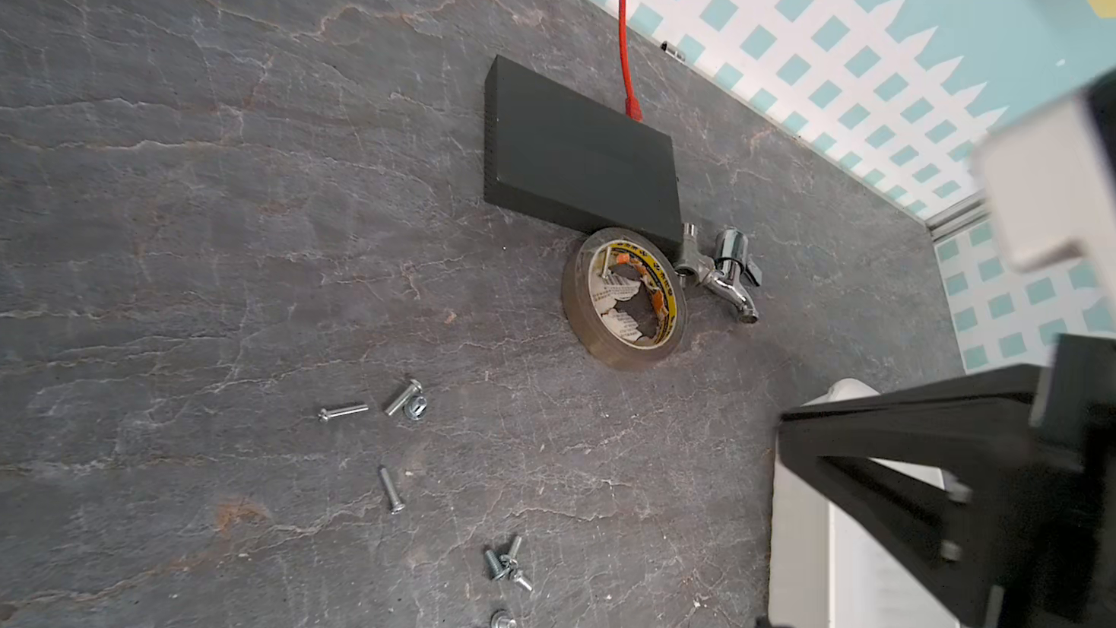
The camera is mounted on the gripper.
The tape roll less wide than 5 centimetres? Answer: No.
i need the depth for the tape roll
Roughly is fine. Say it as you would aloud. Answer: Thirty-eight centimetres.
